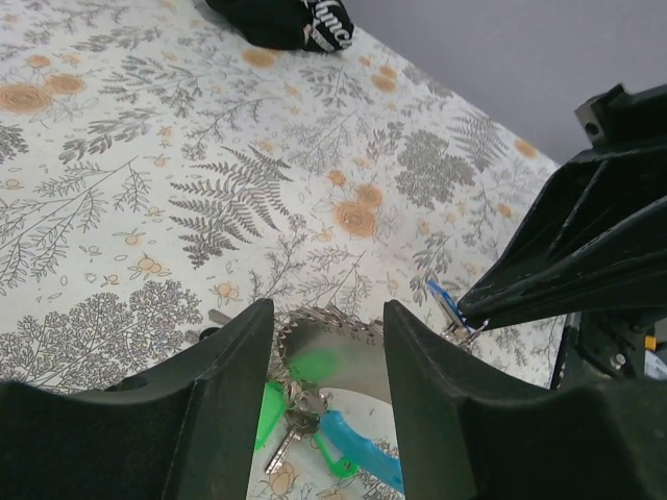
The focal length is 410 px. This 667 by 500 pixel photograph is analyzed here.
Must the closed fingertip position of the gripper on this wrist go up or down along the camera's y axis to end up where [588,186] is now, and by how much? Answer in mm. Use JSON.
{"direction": "up", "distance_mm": 44}

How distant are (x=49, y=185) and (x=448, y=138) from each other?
46.1 cm

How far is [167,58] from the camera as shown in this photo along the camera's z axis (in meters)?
0.45

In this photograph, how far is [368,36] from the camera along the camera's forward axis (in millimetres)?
655

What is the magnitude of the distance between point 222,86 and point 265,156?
0.11m

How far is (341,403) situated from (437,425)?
225mm

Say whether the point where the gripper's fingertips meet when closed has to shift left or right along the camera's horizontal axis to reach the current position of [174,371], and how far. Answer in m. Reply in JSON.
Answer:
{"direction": "left", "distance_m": 0.029}

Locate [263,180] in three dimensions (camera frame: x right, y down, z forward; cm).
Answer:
(-7.0, -7.1, 38.7)

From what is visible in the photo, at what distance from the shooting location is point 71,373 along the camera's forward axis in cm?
24.0

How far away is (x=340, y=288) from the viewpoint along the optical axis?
1.134ft

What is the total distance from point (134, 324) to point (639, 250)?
0.28m

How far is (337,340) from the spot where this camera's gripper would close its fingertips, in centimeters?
6.8

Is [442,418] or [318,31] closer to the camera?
[442,418]

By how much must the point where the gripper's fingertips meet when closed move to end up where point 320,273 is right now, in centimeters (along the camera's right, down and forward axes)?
(-1.0, -0.3, 19.8)

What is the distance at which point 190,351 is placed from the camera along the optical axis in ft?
0.31

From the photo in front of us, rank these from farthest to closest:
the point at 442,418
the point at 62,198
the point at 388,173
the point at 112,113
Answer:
the point at 388,173, the point at 112,113, the point at 62,198, the point at 442,418

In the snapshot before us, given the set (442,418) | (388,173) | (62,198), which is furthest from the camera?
(388,173)

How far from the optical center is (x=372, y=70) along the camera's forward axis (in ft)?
1.94

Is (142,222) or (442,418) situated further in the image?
(142,222)

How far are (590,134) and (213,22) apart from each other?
20.08 inches

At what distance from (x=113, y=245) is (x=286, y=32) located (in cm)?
37.5

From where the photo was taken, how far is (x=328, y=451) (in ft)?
0.86

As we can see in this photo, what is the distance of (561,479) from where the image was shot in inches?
1.62

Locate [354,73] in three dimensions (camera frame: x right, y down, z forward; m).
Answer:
(0.026, -0.256, 0.569)

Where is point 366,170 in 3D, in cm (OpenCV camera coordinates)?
(3.3, -9.4, 45.0)

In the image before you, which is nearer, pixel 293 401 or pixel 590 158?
pixel 590 158

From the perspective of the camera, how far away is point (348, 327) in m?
0.20
